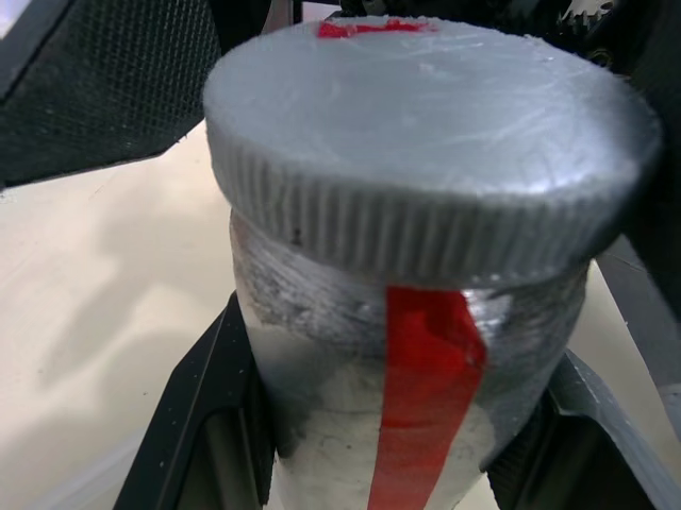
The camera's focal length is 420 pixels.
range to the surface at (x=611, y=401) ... 6.2 centimetres
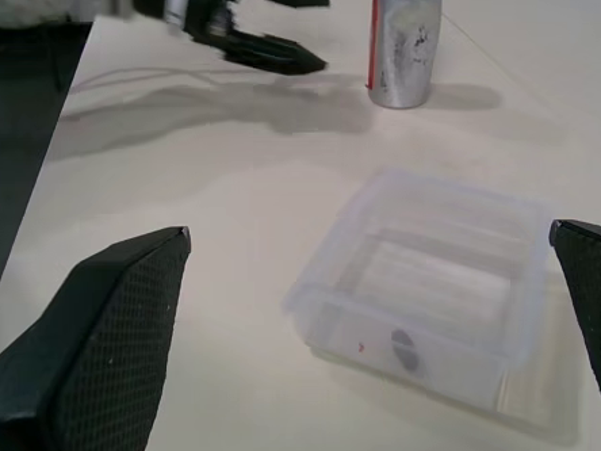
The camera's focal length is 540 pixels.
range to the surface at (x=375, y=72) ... 41.4 centimetres
